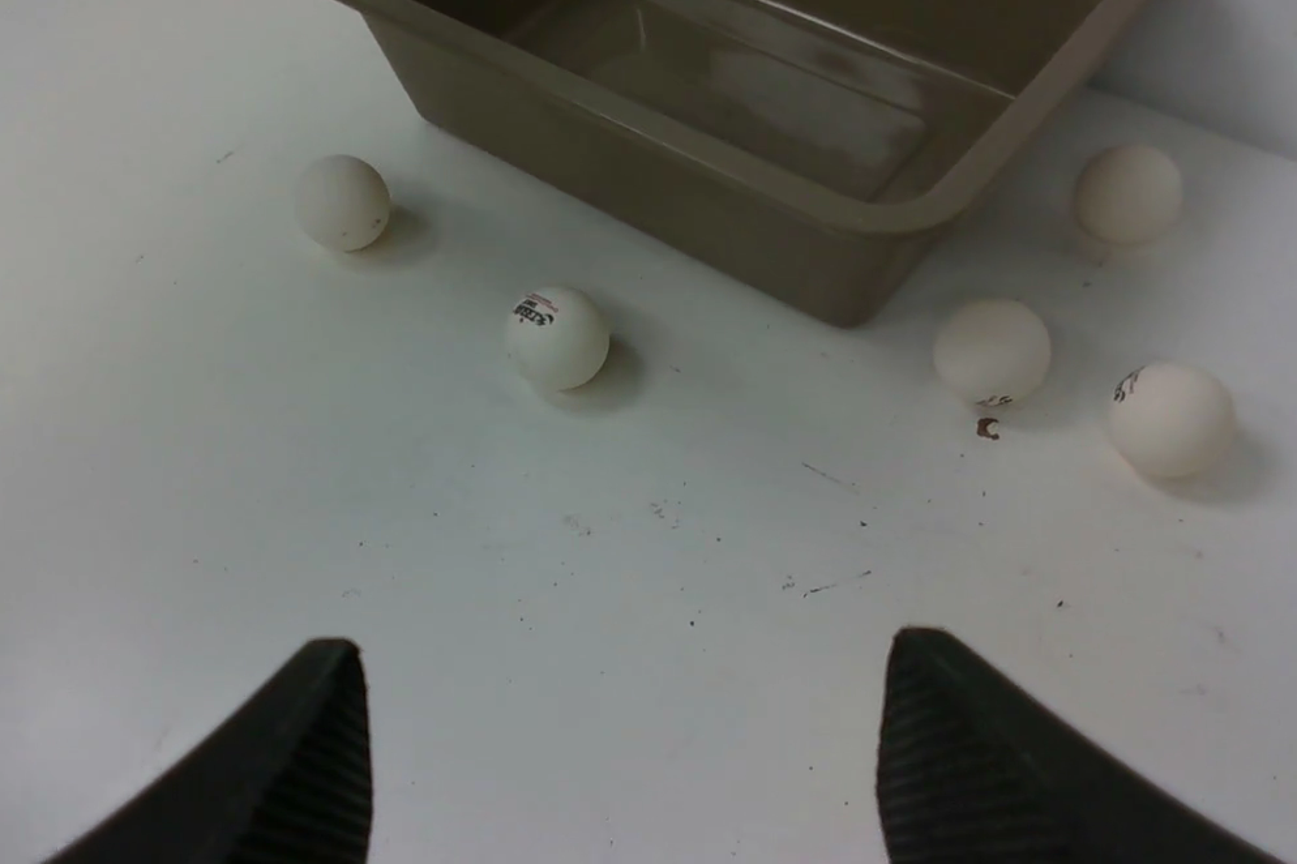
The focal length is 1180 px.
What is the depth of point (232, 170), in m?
0.549
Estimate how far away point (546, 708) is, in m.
0.384
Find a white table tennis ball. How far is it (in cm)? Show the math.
Pixel: (555, 324)
Edges: (520, 301), (594, 375)
Apparent size = √((594 − 520)² + (375 − 301)²) = 105 px
Real size ≈ 3.9 cm
Depth = focal length × real size ÷ apparent size = 1180 × 3.9 ÷ 105 = 43.8 cm
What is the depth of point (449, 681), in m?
0.392
